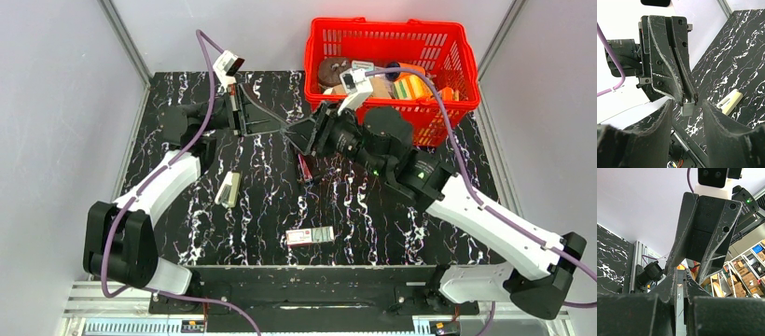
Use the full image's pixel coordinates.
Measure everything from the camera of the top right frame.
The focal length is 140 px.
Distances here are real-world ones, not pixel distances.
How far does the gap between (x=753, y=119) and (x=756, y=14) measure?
20.93 inches

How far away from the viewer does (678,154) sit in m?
0.552

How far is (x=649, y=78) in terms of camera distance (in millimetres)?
208

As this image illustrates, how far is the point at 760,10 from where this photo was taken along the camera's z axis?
0.658 meters

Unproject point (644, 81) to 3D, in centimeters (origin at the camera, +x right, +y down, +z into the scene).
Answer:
(-5.4, -0.3, 20.9)

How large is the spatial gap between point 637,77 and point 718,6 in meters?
0.726

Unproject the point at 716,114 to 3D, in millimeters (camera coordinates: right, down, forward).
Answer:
(25, 22, 96)

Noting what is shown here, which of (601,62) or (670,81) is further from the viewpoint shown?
(601,62)

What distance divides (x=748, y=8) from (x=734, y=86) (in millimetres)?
463

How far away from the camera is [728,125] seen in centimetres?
7.6

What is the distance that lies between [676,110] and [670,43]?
57.1 cm

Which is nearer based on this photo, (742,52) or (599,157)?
(599,157)

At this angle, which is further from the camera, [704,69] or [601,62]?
[704,69]

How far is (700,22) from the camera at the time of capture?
758mm

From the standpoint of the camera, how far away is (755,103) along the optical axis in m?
0.471

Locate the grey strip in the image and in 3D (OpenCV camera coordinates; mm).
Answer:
(688, 109), at (8, 28, 147)

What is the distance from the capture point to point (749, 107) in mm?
478

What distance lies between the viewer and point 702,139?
0.544 m
